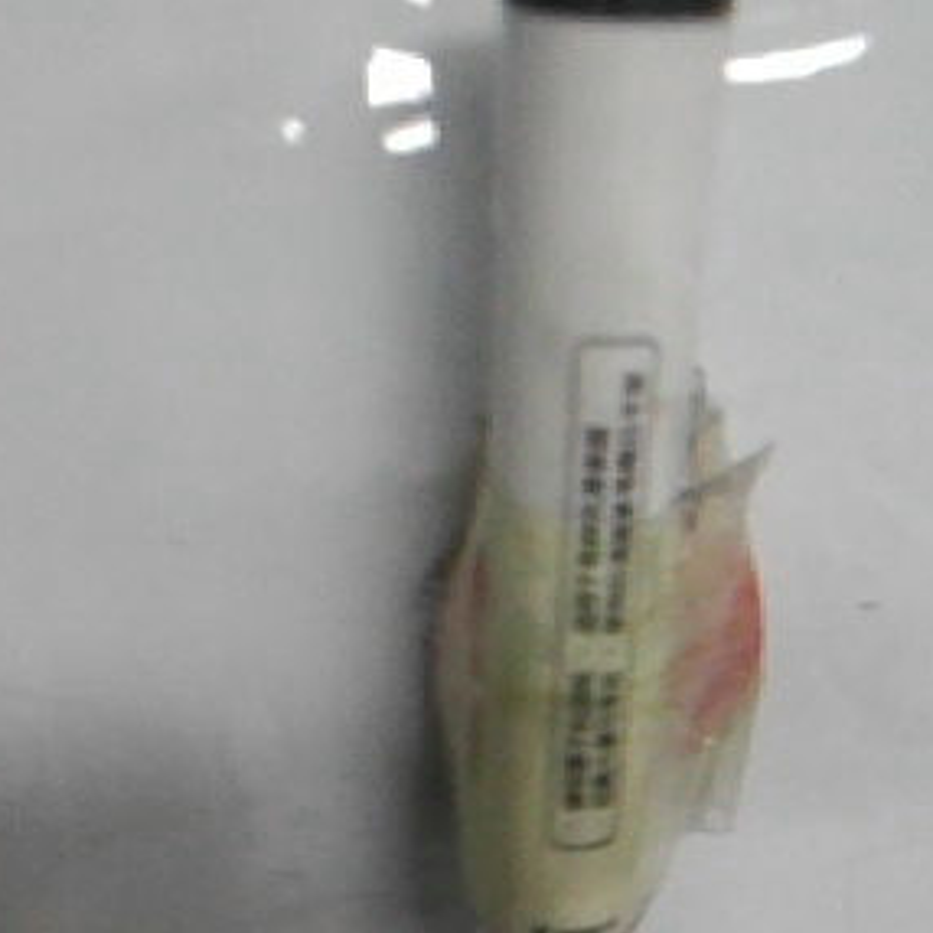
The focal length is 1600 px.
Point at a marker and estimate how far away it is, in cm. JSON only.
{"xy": [595, 699], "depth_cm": 13.1}
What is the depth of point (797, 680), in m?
0.161
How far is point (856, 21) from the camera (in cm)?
13.4
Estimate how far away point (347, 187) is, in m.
0.135
